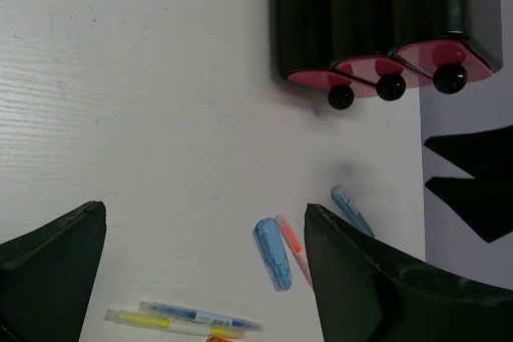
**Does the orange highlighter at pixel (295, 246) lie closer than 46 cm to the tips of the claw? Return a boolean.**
true

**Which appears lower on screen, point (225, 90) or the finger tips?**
the finger tips

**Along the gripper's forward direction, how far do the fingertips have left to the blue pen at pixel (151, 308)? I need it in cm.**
3 cm

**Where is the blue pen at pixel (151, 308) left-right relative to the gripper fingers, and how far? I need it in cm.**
5 cm to the left

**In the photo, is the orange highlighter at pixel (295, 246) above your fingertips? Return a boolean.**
false

